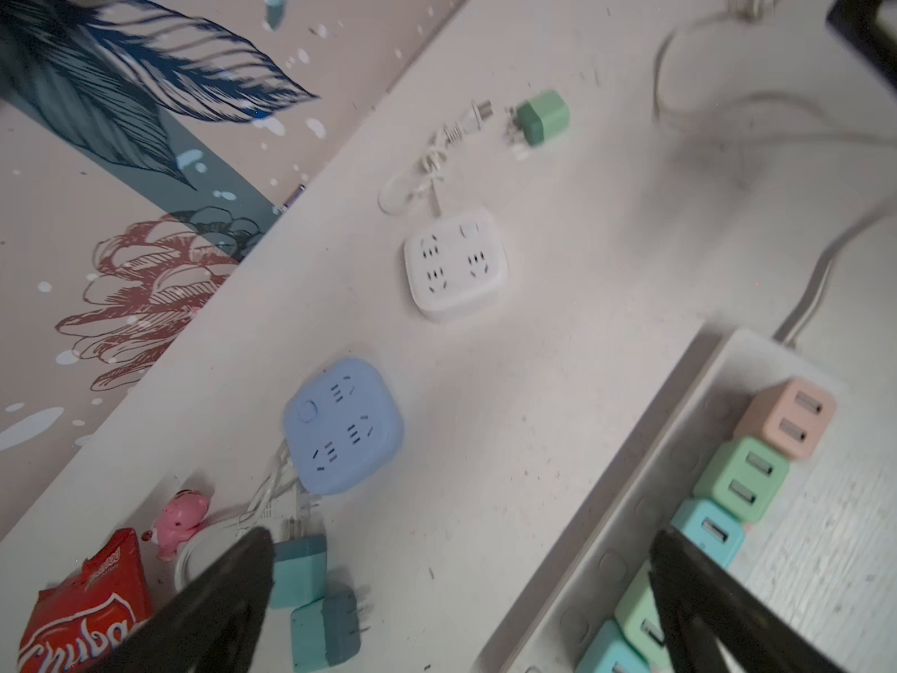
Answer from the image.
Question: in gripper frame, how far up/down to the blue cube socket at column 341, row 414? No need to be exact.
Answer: In gripper coordinates, the vertical correction needed to align with the blue cube socket at column 341, row 414 is 0.13 m down.

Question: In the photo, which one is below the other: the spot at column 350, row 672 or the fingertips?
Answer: The spot at column 350, row 672 appears below the fingertips in the photo.

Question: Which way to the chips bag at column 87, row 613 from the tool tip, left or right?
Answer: I'd say left.

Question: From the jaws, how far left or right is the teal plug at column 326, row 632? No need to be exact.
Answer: Best guess: 0.10 m to the left.

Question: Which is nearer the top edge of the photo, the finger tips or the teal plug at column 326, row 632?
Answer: The finger tips are closer to the top edge than the teal plug at column 326, row 632.

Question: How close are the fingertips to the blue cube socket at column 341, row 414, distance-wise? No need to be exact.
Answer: About 0.27 m from the blue cube socket at column 341, row 414.

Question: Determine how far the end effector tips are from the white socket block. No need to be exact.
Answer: The white socket block is 0.30 m away.

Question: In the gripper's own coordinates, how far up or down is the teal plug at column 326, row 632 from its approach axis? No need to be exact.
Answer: Target offset 0.23 m down.

